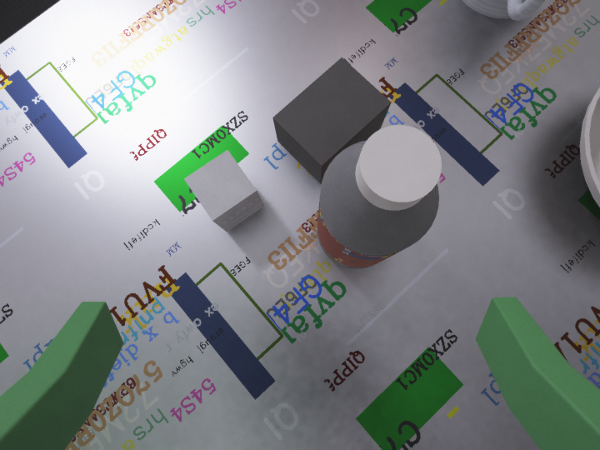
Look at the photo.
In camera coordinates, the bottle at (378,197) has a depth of 136 millimeters.
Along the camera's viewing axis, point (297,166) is 284 millimeters out.
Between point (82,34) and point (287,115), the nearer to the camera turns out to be point (287,115).
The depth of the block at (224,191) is 239 millimeters.
